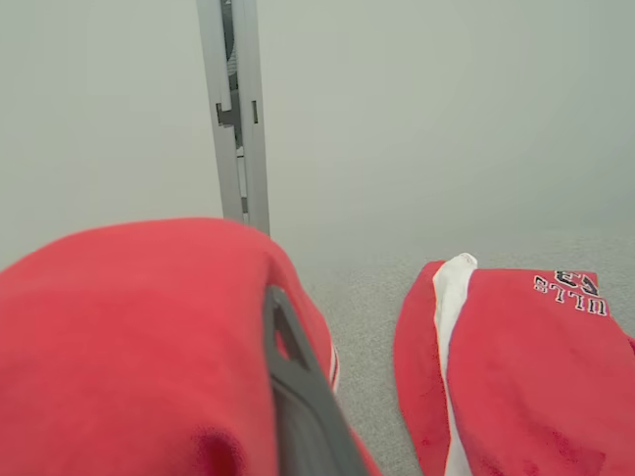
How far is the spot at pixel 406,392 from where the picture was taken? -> Around 0.340 m.
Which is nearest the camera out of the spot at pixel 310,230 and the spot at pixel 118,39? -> The spot at pixel 118,39.
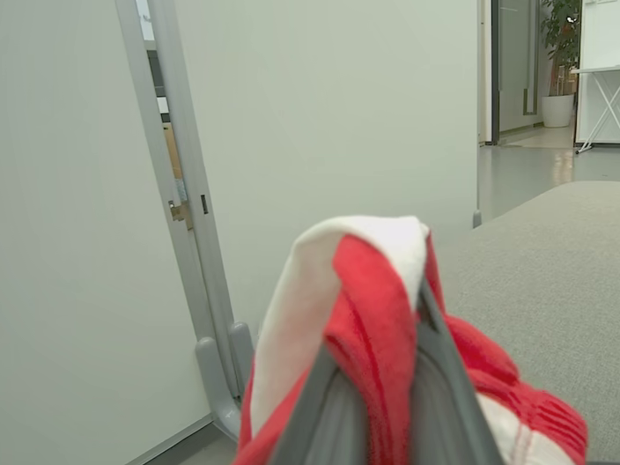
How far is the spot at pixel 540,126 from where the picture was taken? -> Around 4.757 m.
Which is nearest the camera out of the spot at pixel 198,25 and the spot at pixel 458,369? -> The spot at pixel 458,369.
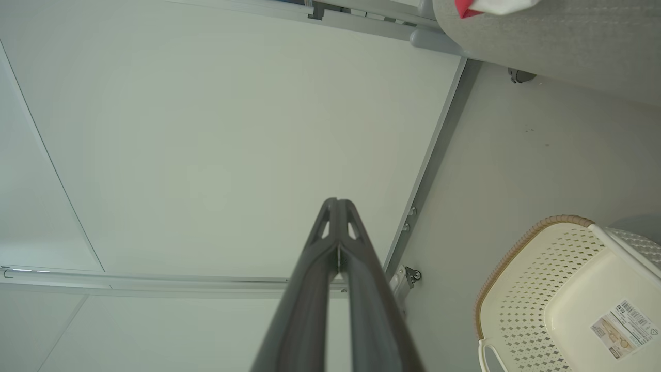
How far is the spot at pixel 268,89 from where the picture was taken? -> Around 0.689 m.
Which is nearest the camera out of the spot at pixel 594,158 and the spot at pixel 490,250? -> The spot at pixel 594,158.
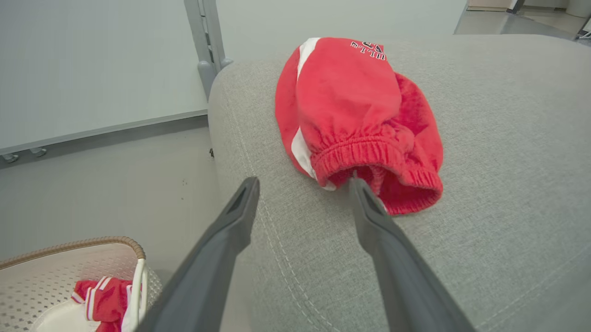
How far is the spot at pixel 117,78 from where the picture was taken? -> Around 0.622 m.
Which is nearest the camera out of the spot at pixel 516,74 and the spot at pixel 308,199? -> The spot at pixel 308,199.
